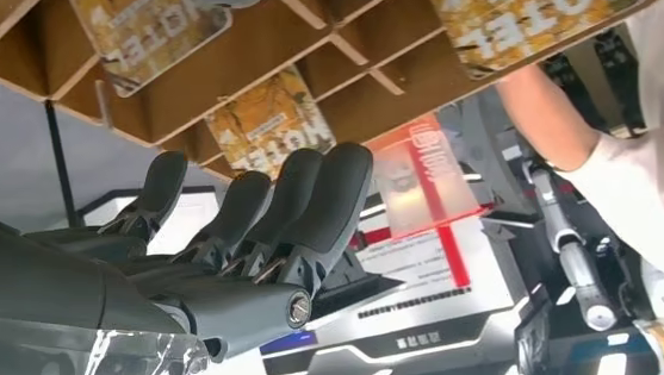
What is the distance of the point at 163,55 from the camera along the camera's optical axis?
6.62 inches

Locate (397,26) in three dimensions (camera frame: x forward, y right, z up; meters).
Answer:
(0.198, 0.025, 0.062)

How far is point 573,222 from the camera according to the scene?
6.616 ft

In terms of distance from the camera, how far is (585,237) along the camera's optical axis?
195.8 centimetres

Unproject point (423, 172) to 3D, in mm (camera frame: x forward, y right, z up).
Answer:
(480, 81, 15)

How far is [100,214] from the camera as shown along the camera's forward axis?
2894 millimetres

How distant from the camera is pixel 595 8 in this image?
0.168 m

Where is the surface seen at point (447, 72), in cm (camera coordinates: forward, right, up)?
(21.6, 4.7, 4.8)

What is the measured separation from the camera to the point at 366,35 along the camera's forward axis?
8.07 inches

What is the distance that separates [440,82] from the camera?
218 mm

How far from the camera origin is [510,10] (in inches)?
6.96

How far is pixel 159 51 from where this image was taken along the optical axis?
0.552ft
